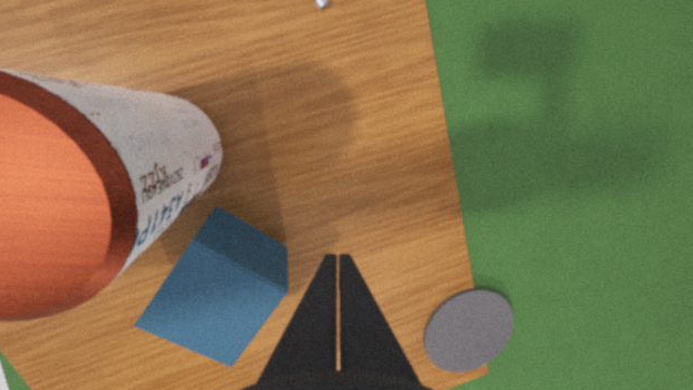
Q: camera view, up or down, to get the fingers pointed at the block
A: Down.
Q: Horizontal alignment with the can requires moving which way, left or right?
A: Left.
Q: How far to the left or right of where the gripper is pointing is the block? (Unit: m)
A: 0.061 meters to the left.
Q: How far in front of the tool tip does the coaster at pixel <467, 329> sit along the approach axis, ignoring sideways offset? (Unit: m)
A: 0.099 meters.
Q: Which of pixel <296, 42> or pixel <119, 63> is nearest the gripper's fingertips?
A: Pixel <296, 42>.
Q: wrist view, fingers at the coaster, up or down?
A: Down.
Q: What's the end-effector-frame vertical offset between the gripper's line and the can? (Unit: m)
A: 0.045 meters up.
